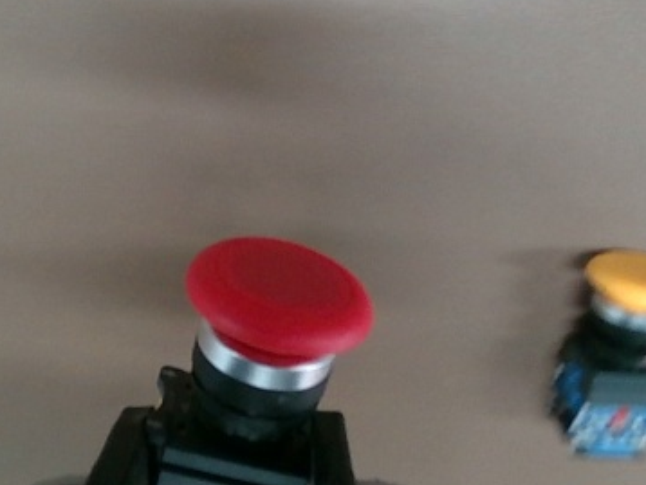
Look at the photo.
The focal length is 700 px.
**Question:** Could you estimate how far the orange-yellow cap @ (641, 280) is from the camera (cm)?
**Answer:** Approx. 27.5 cm

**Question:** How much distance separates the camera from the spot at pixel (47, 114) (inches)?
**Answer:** Approx. 10.1 in

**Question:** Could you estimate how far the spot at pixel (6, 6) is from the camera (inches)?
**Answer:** Approx. 9.5 in

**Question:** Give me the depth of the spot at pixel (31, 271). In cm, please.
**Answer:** Approx. 28.0 cm

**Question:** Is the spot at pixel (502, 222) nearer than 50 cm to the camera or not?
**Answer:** Yes

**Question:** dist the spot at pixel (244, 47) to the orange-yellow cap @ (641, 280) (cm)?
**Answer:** Approx. 17.5 cm

